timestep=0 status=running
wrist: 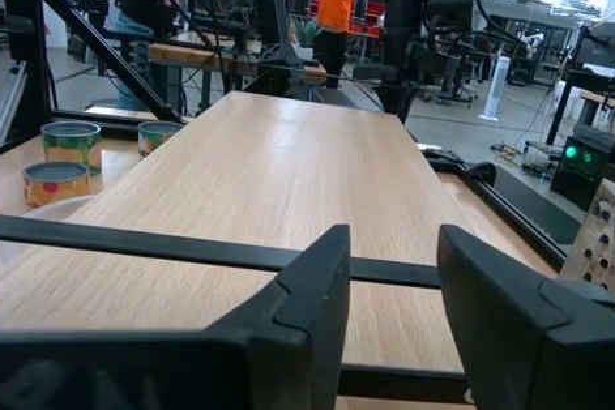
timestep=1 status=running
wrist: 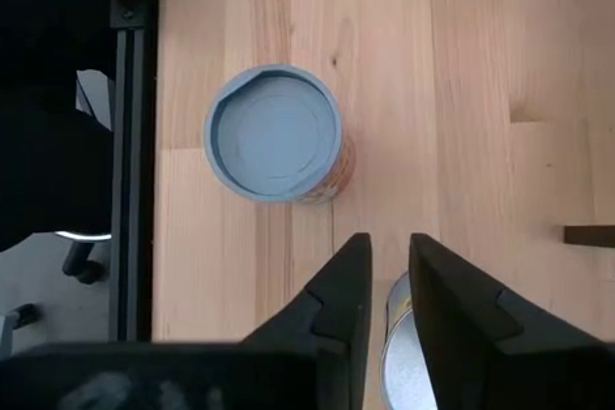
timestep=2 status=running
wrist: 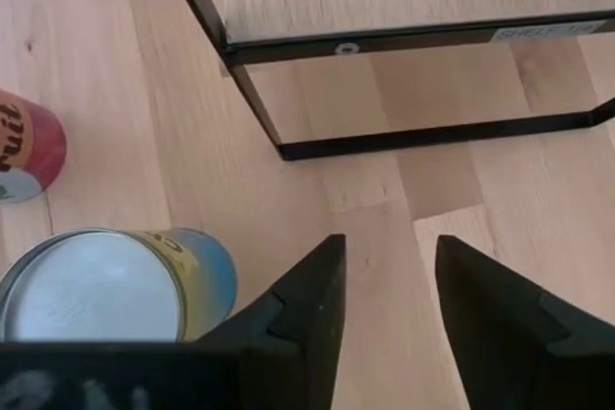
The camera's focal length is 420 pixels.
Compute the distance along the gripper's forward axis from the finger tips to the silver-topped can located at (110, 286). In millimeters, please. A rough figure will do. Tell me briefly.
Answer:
The silver-topped can located at (110, 286) is 33mm ahead.
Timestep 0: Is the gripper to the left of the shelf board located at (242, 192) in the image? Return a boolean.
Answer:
False
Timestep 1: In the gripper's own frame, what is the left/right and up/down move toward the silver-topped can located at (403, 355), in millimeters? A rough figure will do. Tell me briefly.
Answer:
You'd go 8mm right and 67mm down.
